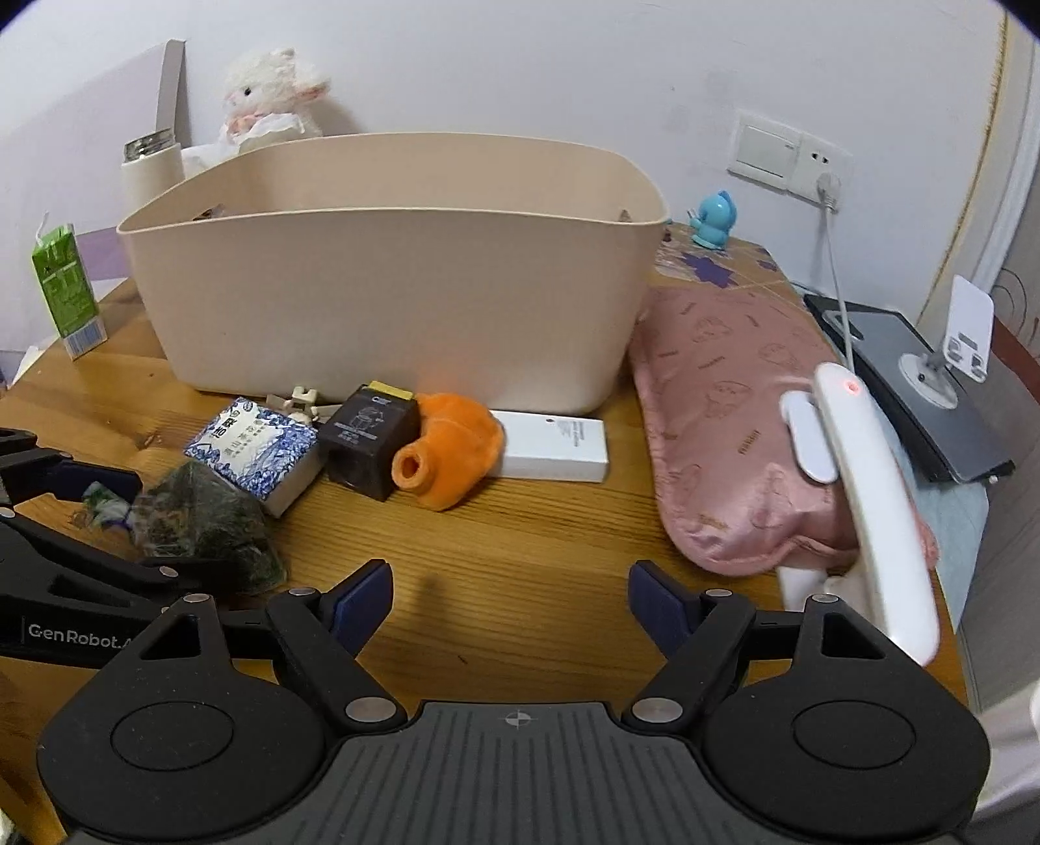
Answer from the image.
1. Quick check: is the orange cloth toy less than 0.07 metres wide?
yep
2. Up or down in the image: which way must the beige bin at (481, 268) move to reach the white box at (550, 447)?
down
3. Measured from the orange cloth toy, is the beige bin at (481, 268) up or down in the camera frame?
up
